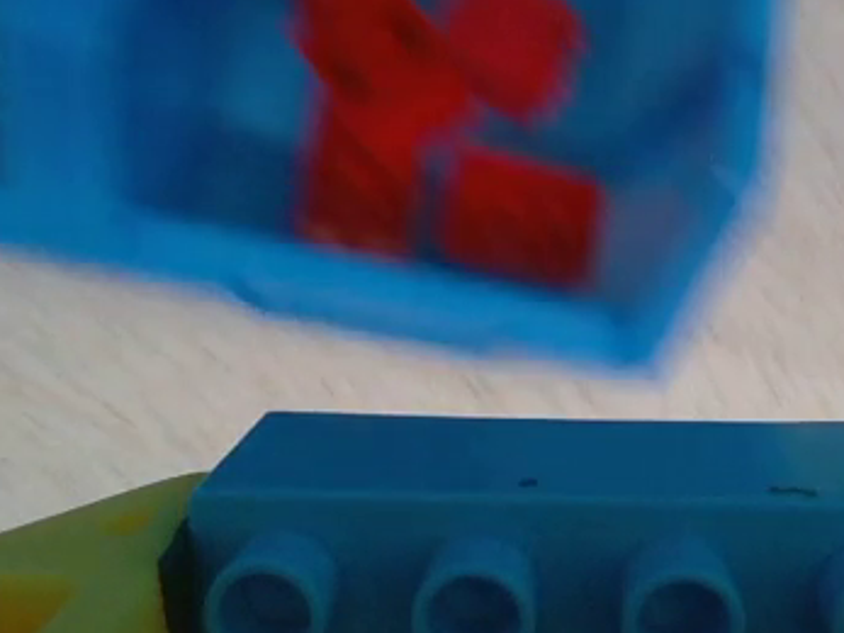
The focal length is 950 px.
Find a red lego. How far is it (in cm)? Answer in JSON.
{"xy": [521, 220], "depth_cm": 28.5}
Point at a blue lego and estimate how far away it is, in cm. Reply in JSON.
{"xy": [429, 592], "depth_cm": 7.4}
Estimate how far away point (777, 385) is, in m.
0.319
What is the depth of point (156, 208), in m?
0.254
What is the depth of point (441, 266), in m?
0.280
